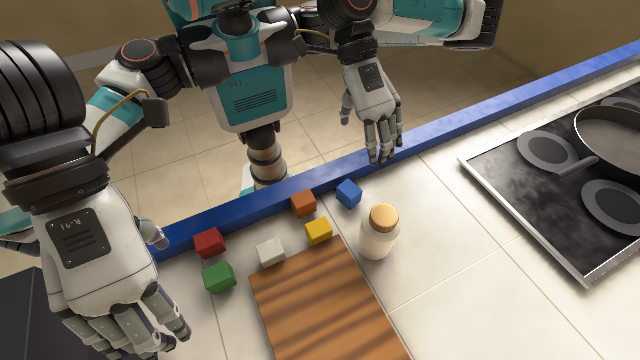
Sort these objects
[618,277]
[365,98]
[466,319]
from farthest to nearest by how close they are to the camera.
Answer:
1. [618,277]
2. [466,319]
3. [365,98]

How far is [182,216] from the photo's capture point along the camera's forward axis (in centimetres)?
167.8

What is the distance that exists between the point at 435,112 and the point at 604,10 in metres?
1.253

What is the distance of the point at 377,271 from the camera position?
582mm

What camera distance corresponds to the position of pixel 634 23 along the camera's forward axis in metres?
1.803

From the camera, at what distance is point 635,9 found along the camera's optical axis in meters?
1.776

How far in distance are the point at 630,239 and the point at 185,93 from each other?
8.725 ft

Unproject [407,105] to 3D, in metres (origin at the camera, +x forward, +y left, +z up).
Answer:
(2.242, -0.708, 0.603)

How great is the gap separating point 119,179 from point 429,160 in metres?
1.957

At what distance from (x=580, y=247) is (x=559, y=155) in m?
0.256

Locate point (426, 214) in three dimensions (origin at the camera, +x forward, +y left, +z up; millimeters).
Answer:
(658, -253, -82)

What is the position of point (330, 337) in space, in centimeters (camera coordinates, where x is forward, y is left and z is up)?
(49.6, -1.9, -28.2)

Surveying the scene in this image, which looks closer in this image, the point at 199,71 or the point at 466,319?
the point at 466,319

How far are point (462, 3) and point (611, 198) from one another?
23.22 inches

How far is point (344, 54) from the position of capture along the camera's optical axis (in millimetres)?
419

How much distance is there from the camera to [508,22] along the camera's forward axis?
8.165 ft

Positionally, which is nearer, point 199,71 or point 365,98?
point 365,98

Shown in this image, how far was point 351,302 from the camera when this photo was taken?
1.737 ft

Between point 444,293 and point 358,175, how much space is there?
1.057 ft

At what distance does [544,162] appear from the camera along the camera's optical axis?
0.716 m

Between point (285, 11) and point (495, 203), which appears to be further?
point (495, 203)

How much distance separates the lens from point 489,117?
0.807m

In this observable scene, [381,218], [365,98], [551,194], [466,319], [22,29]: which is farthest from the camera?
[22,29]
